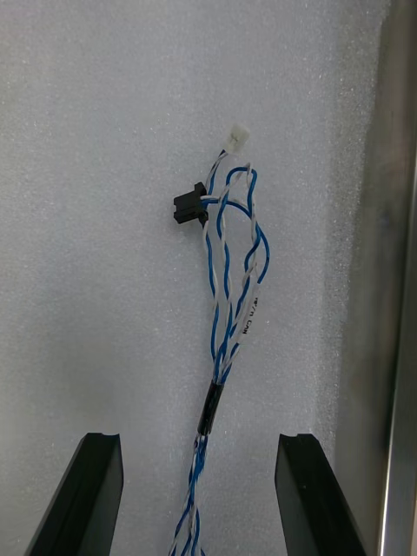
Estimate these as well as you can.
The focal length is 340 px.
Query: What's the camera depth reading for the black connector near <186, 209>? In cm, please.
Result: 10.6 cm
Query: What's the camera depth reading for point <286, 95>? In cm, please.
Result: 11.1 cm
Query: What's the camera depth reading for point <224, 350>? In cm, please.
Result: 11.8 cm
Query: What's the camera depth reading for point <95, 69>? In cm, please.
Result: 10.3 cm
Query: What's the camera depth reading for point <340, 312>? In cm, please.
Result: 12.3 cm
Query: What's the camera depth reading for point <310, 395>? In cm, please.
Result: 12.5 cm
